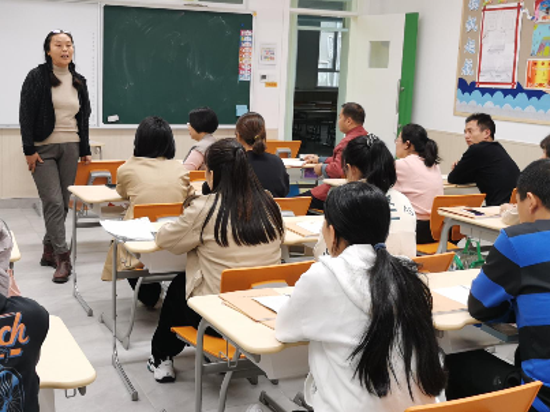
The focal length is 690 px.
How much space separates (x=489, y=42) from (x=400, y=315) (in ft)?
20.0

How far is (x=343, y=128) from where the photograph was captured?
18.9 feet

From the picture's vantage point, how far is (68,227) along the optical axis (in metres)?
6.39

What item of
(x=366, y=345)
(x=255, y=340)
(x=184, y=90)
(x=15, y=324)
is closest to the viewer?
(x=15, y=324)

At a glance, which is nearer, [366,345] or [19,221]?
[366,345]

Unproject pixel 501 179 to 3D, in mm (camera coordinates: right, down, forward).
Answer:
(1598, -192, 5005)

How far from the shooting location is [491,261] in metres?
2.16

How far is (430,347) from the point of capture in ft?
5.85

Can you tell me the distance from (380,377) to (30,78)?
385 centimetres

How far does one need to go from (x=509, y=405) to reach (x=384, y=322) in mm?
332

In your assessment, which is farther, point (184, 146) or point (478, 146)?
point (184, 146)

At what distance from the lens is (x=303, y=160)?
631cm

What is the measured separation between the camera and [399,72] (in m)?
8.23

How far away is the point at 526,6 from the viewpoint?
676 cm

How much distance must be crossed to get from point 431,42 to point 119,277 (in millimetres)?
5620

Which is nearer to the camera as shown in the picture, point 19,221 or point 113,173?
point 113,173

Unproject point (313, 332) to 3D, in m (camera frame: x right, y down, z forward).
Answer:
(0.10, 0.33, 1.83)

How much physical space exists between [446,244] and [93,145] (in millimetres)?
4237

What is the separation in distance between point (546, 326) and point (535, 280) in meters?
0.13

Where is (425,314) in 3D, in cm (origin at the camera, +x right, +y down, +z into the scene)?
(37, 27, 178)

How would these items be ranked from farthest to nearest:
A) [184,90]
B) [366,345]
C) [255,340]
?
[184,90]
[255,340]
[366,345]

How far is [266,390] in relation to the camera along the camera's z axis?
3297 mm

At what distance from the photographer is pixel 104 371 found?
3440 millimetres
